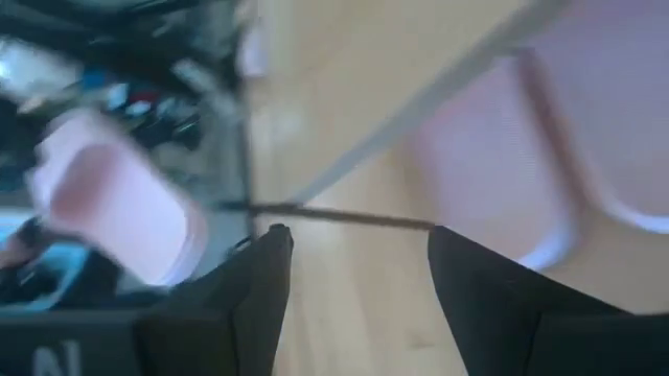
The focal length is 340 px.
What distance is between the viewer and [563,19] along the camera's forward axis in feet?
0.618

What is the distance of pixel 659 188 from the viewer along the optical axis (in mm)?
164

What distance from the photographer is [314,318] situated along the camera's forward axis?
371 millimetres

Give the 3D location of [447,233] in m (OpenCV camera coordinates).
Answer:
(0.032, 0.013, 0.093)

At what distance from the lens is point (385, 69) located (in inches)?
4.80

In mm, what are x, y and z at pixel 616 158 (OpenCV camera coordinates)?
(152, -16, 178)

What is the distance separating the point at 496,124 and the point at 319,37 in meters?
0.142

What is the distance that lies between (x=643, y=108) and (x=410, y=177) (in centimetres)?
15.2

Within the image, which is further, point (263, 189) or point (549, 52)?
point (263, 189)

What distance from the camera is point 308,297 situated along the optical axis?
38.4 centimetres

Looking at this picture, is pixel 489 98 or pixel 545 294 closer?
pixel 545 294

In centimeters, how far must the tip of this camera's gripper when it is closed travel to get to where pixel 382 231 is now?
20.1

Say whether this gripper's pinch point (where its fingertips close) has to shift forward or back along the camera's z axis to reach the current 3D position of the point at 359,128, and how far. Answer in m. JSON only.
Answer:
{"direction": "forward", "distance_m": 0.022}

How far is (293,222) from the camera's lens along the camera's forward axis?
0.433 m

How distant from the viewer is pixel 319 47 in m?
0.162

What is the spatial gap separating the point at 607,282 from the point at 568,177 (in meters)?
0.060

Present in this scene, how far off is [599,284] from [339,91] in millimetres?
169

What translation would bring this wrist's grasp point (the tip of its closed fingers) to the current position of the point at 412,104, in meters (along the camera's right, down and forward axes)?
(0.017, -0.046, 0.004)

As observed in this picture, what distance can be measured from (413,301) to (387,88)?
200mm

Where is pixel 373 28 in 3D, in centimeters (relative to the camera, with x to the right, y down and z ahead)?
(1.7, -6.2, 13.0)

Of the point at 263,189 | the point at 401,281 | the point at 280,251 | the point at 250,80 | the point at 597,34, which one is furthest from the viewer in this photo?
the point at 250,80

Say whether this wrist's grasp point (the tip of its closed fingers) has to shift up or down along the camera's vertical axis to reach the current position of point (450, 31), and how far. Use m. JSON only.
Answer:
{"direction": "up", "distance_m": 0.066}

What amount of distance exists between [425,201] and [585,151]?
0.112 meters

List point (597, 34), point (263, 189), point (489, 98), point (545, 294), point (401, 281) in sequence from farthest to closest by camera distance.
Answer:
1. point (263, 189)
2. point (401, 281)
3. point (489, 98)
4. point (597, 34)
5. point (545, 294)

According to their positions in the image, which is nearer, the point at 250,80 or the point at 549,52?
the point at 549,52

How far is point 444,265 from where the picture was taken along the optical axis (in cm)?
9.4

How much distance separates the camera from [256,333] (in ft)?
0.229
